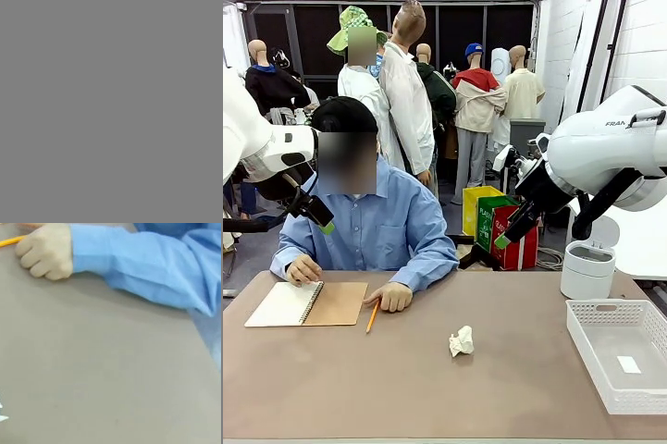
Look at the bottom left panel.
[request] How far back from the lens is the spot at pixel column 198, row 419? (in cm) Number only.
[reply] 51.9
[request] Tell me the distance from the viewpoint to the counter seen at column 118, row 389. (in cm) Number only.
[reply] 49.2
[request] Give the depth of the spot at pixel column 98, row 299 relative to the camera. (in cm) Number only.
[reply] 53.5
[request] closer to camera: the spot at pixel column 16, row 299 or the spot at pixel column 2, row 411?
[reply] spot at pixel column 2, row 411
